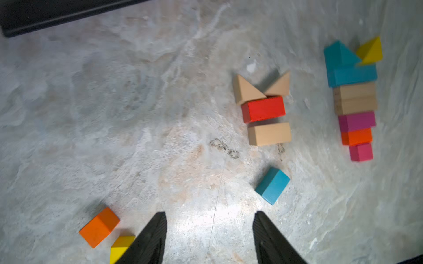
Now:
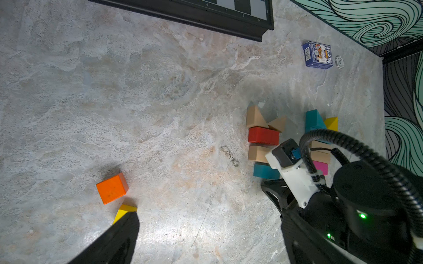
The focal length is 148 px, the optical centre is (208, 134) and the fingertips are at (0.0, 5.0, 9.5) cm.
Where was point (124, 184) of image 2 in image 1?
[112, 218]
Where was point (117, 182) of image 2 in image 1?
[97, 223]
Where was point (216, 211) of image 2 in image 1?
[224, 216]
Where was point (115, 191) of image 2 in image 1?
[98, 232]
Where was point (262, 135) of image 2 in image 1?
[259, 110]
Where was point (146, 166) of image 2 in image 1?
[131, 192]
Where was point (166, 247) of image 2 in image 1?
out of view
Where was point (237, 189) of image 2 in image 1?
[244, 185]
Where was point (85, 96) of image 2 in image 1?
[45, 144]
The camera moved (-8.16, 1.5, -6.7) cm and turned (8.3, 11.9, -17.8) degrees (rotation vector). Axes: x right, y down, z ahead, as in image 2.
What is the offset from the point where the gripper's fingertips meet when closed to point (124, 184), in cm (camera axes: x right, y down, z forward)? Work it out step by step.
Same point in image 1: (112, 218)
Lens distortion: small
With the camera's turn undone = (112, 218) rotated by (-8.3, -11.9, 17.8) degrees = (13, 220)
Parallax in x = 13 - 124 = -111 px
Pixels from centre = 13 - 208 = -195 px
Depth = (focal length * move right - pixels from centre * move ahead) / parallax = (148 * (-8.16) - (-195) * (-6.7)) / (-111) = (-1207.68 - 1306.5) / (-111) = -2514.18 / (-111) = 22.7 cm
Right of the camera ~ -12.9 cm
Down from the camera ~ 7.1 cm
Offset = (right, down, depth) - fingertips = (-12.9, 7.1, 22.7) - (0.0, 5.0, 9.5) = (-12.9, 2.1, 13.2) cm
If I closed now, would that point be between the fingertips? no
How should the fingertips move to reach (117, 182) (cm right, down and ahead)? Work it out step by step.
Same point in image 1: (97, 223)
Lens distortion: small
With the camera's turn undone = (97, 223) rotated by (-8.3, -11.9, 17.8) degrees = (-14, 223)
Parallax in x = -14 - 117 = -131 px
Pixels from centre = -14 - 208 = -222 px
Depth = (focal length * move right - pixels from centre * move ahead) / parallax = (148 * (-8.16) - (-222) * (-6.7)) / (-131) = (-1207.68 - 1487.4) / (-131) = -2695.08 / (-131) = 20.6 cm
Right of the camera ~ -12.7 cm
Down from the camera ~ 6.2 cm
Offset = (right, down, depth) - fingertips = (-12.7, 6.2, 20.6) - (0.0, 5.0, 9.5) = (-12.7, 1.2, 11.1) cm
If I closed now, would that point be between the fingertips? no
